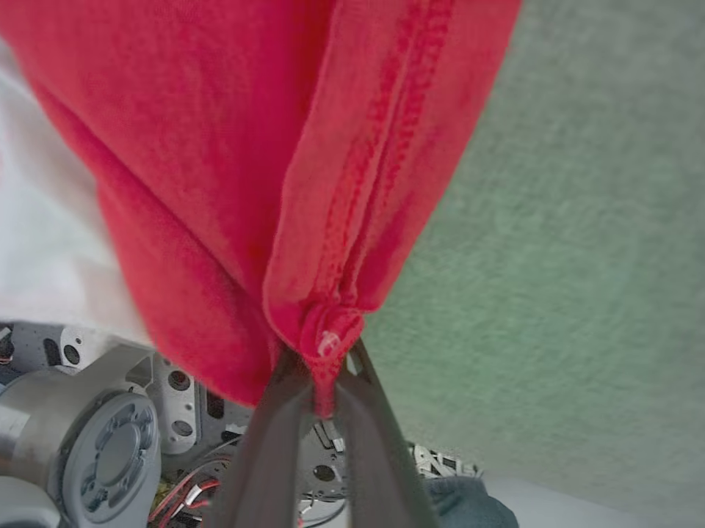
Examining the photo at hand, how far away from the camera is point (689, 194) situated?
0.090 m

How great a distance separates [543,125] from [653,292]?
5.8cm

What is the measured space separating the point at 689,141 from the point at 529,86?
38mm

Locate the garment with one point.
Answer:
(203, 147)

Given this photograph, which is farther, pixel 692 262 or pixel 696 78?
pixel 692 262

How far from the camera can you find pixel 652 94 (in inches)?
3.17

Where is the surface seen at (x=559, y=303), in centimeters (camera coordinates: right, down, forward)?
(6.0, 1.1, 11.0)

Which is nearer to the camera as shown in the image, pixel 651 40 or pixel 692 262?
pixel 651 40

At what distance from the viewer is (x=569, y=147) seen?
0.291ft

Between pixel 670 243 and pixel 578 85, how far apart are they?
0.158ft

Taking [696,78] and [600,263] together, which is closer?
[696,78]

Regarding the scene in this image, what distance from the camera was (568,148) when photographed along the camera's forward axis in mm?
89

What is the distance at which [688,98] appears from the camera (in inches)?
3.14

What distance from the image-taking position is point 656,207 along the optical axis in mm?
93

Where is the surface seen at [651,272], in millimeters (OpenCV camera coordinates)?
(79, 2, 101)

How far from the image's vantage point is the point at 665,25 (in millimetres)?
73

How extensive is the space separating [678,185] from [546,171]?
30 mm

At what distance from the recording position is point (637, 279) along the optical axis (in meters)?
0.103
